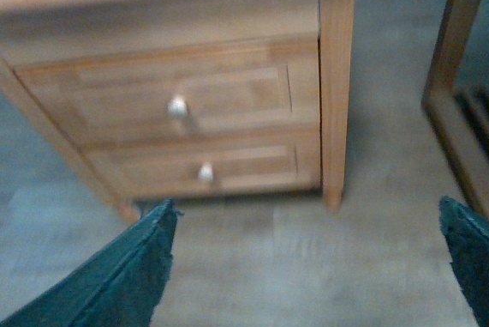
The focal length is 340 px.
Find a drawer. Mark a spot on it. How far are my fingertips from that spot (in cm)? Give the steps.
Where the fingertips would meet: at (301, 207), depth: about 10.0 cm
Drawer: at (275, 160), depth: about 55.6 cm
Forward = object depth - fingertip depth = 55.6 - 10.0 = 45.6 cm
Right of the fingertips: about -0.6 cm
Down from the fingertips: about 2.7 cm
Total distance = sqrt(forward^2 + right^2 + down^2) = sqrt(45.6^2 + (-0.6)^2 + 2.7^2) = 45.7 cm
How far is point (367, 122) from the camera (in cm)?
83.6
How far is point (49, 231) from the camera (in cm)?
73.0
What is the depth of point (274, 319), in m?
0.562
